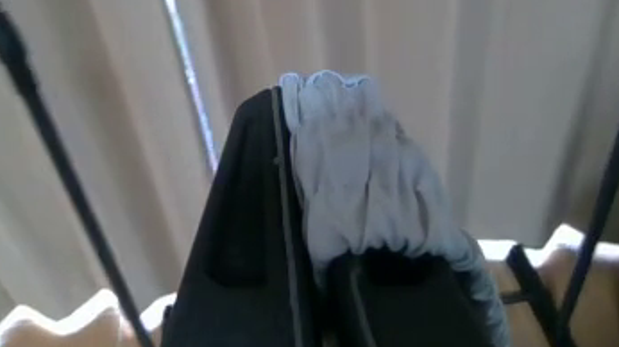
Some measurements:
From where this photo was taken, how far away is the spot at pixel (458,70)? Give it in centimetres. roughly 95.3 cm
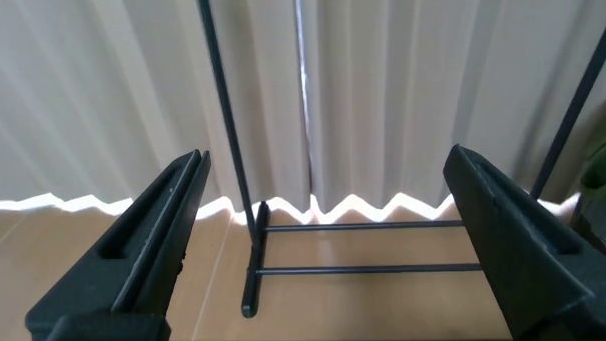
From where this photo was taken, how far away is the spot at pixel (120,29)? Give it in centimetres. roughly 83.2 cm
